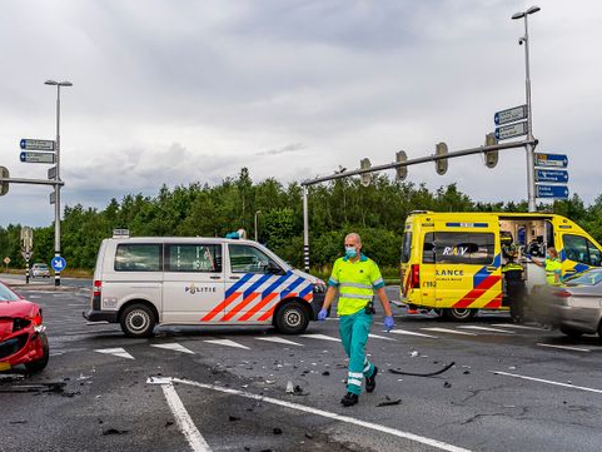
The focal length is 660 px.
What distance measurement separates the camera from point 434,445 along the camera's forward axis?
5345mm

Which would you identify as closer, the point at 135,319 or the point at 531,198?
the point at 135,319

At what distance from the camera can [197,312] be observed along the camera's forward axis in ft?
43.8

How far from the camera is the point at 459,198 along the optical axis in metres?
70.7

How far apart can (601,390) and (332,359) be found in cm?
384

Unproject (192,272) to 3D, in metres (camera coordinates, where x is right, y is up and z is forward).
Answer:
(-2.20, -0.94, 13.40)

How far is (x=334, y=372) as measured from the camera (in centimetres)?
891

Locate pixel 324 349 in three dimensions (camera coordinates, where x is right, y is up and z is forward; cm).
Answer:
(40, -209, 1122)

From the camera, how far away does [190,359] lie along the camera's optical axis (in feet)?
33.5

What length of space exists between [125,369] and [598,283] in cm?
826

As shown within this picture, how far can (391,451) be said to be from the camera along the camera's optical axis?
517cm

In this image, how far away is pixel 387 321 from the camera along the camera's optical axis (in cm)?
726

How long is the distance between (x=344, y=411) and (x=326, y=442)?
1.15 m

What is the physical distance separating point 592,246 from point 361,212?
160 ft

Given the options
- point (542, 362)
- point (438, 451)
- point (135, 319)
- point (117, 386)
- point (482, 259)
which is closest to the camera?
point (438, 451)

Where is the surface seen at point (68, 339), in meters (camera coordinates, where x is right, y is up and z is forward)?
(-4.65, -2.28, 13.23)

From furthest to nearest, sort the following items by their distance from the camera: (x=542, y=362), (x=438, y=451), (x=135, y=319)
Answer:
(x=135, y=319) → (x=542, y=362) → (x=438, y=451)

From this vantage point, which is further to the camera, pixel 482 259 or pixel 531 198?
pixel 531 198

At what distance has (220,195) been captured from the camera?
77.0 m

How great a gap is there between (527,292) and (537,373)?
676 cm

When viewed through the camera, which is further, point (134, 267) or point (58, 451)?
point (134, 267)

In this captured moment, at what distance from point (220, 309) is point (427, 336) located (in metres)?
4.18

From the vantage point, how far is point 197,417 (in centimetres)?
639
